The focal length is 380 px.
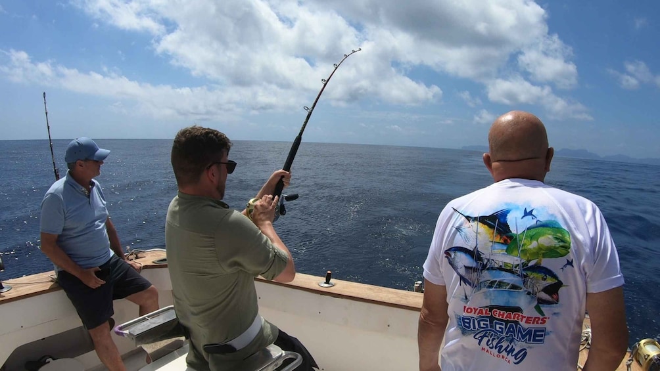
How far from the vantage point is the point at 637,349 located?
5.30 feet

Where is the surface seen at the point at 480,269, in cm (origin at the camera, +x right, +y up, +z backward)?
(40, -22, -101)

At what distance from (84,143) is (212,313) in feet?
5.42

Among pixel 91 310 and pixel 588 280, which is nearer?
pixel 588 280

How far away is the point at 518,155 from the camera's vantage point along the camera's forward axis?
1082 millimetres

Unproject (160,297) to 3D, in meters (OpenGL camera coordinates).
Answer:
(-1.29, -0.85, -2.86)

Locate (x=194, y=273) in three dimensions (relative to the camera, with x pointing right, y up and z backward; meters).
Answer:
(-0.45, -0.29, -1.25)

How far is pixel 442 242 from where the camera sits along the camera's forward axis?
111 centimetres

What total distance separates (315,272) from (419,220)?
4.30 m

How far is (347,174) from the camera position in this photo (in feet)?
69.7

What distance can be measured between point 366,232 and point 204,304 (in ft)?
25.9

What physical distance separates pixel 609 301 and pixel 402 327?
4.48 feet

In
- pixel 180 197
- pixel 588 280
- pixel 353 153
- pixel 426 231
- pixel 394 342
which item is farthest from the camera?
pixel 353 153

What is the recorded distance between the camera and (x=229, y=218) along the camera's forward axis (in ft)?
3.99

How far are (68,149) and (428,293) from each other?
224 centimetres

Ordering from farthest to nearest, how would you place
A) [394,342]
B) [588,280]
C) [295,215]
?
1. [295,215]
2. [394,342]
3. [588,280]

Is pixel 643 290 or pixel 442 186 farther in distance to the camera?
pixel 442 186

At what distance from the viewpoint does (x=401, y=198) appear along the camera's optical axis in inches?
523

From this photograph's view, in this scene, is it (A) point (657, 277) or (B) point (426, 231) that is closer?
(A) point (657, 277)

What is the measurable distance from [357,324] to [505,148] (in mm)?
1535

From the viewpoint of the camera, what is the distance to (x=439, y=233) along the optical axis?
113 cm

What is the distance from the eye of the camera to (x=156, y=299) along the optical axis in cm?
256

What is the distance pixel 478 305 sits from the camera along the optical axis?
1019mm
